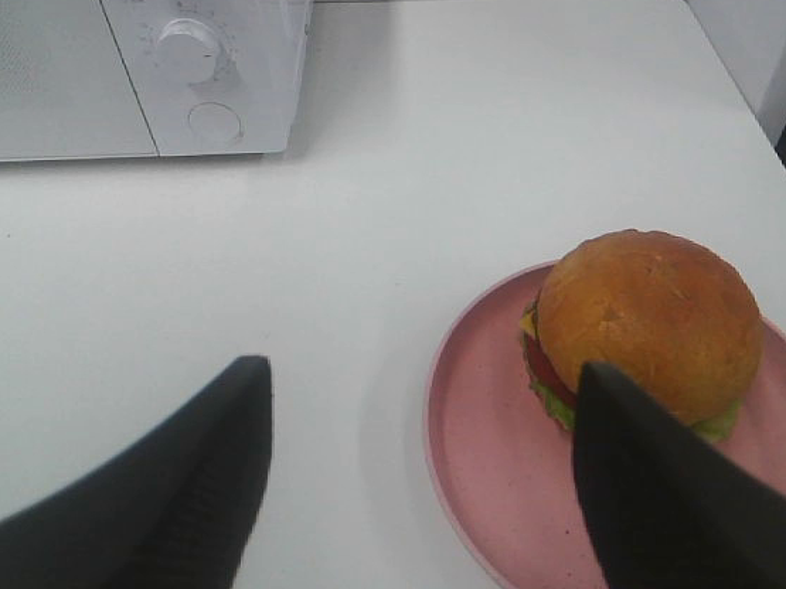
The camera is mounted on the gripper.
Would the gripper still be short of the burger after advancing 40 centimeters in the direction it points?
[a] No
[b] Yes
[a]
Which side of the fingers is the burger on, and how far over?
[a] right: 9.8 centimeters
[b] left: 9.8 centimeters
[a]
